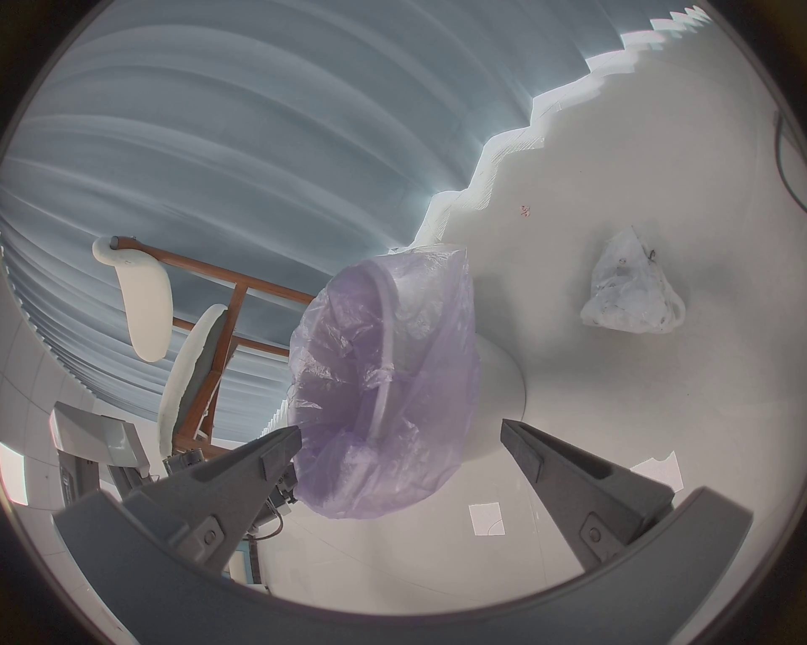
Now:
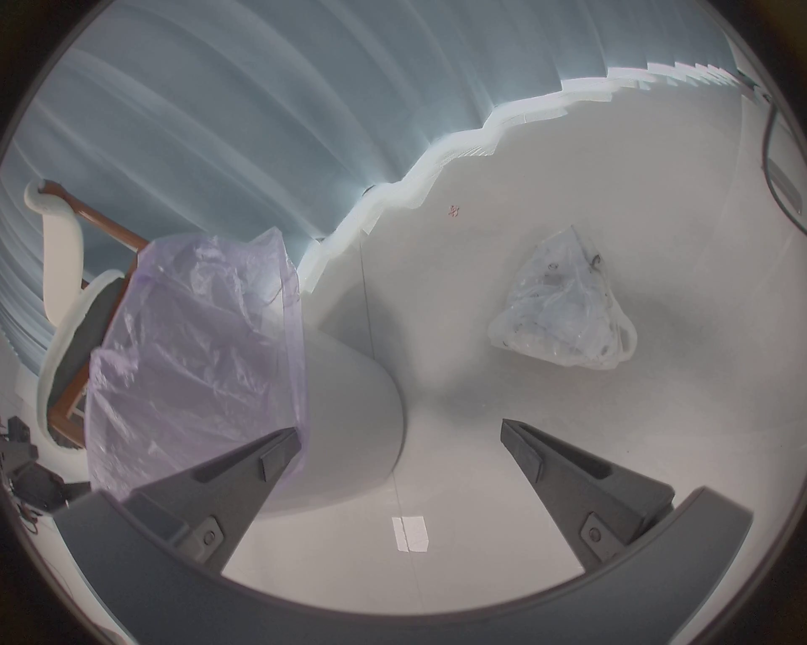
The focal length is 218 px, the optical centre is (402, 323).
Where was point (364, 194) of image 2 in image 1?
[430, 202]
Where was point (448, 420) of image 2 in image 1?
[556, 386]
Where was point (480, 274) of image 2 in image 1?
[563, 267]
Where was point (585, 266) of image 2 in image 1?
[645, 260]
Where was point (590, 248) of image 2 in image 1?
[647, 245]
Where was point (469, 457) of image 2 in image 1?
[575, 411]
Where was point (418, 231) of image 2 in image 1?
[496, 232]
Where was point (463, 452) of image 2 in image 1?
[570, 408]
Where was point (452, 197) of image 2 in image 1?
[520, 197]
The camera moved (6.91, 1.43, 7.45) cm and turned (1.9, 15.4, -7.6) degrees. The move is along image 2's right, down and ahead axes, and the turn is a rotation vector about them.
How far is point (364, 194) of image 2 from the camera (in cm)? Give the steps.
In image 1: (430, 202)
Lens distortion: too large to triangulate
Depth ≈ 51.8 cm
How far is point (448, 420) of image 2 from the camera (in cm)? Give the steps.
In image 1: (556, 386)
Lens distortion: too large to triangulate
Depth ≈ 20.3 cm
